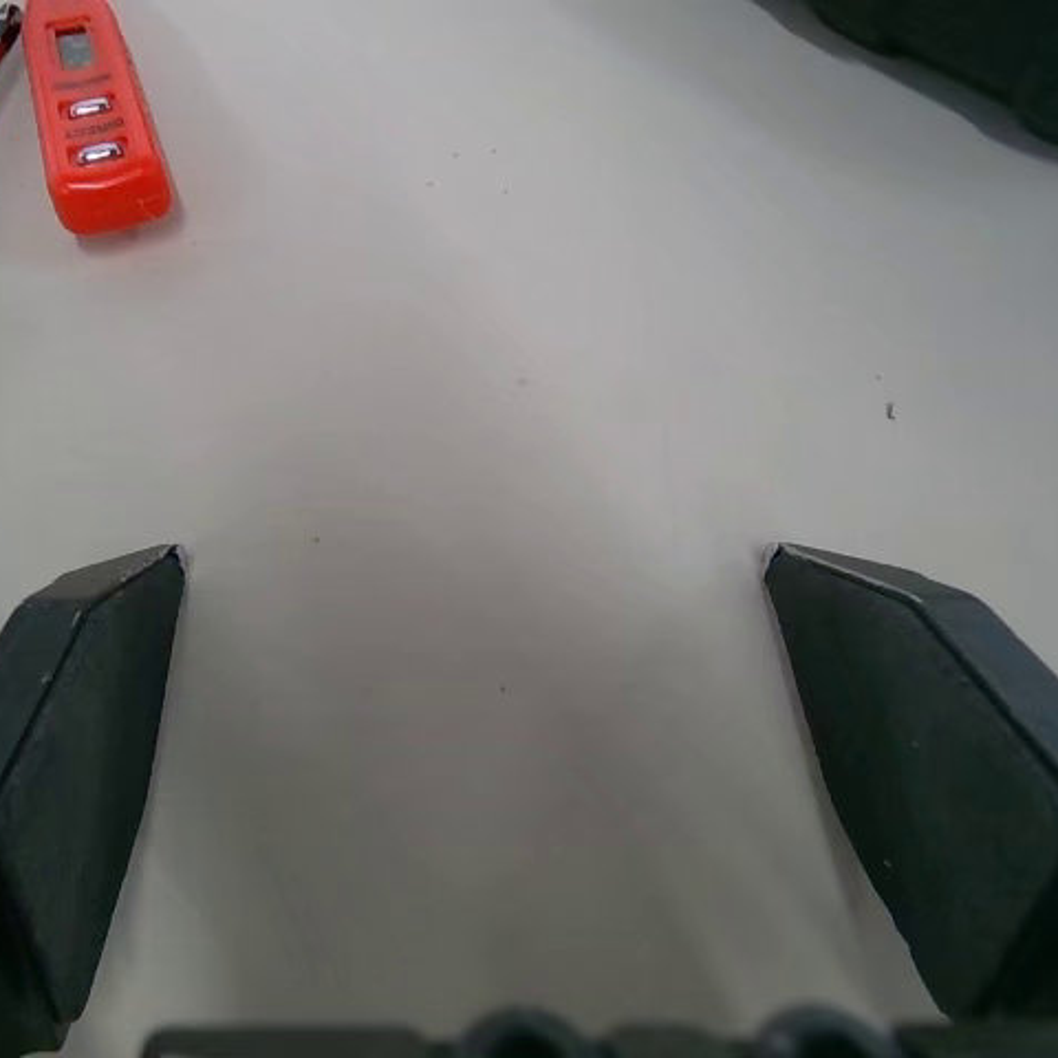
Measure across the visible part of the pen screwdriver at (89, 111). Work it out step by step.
Physical size ~ 1.8 cm
Edge pixels: (37, 129), (142, 94)
Size in the image = sqrt((142 - 37)**2 + (129 - 94)**2) = 111 px
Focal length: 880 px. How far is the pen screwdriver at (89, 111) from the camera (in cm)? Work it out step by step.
Distance from the camera = focal length * physical size / size in the image = 880 * 1.8 / 111 = 14.3 cm
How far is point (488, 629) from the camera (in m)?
0.100
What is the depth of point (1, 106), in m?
0.153
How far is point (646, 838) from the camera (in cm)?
8.7
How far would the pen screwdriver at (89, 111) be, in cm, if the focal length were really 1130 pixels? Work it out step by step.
Distance from the camera = focal length * physical size / size in the image = 1130 * 1.8 / 111 = 18.3 cm
